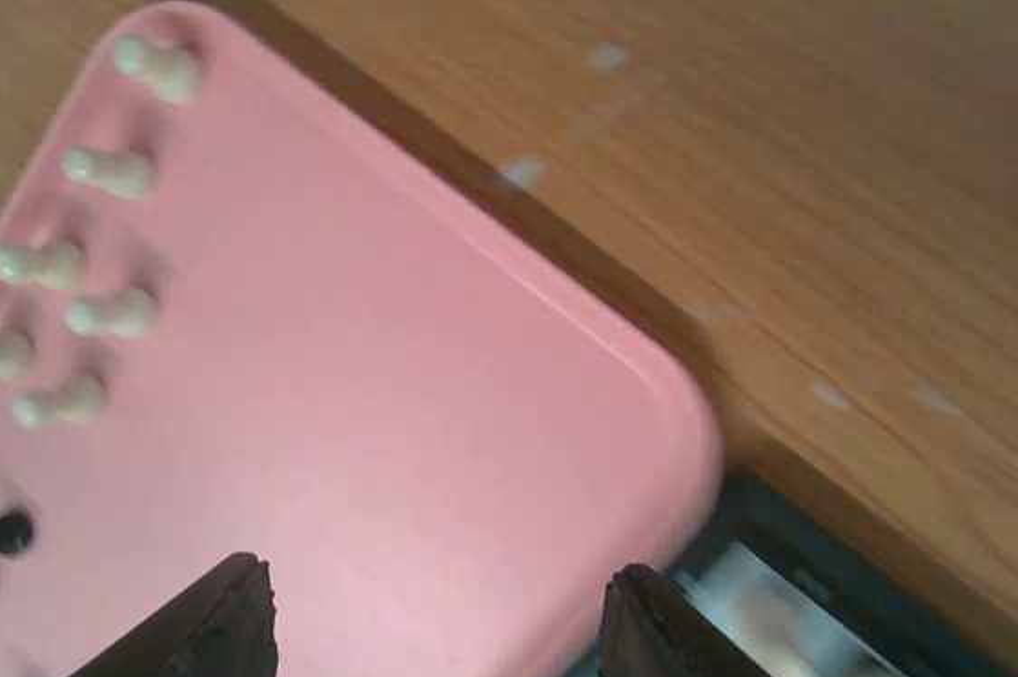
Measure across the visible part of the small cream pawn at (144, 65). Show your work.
True size ≈ 2.6 cm
Endpoints: (113, 55), (199, 83)
Size in pixels = √((199 − 113)² + (83 − 55)²) = 90 px
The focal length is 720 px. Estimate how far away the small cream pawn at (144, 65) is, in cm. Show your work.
Distance = focal length × true size ÷ size in pixels = 720 × 2.6 ÷ 90 = 20.8 cm
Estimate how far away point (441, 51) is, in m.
0.20
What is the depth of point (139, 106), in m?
0.23
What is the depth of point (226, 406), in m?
0.23
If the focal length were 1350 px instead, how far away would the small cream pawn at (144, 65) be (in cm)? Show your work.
Distance = focal length × true size ÷ size in pixels = 1350 × 2.6 ÷ 90 = 39.0 cm
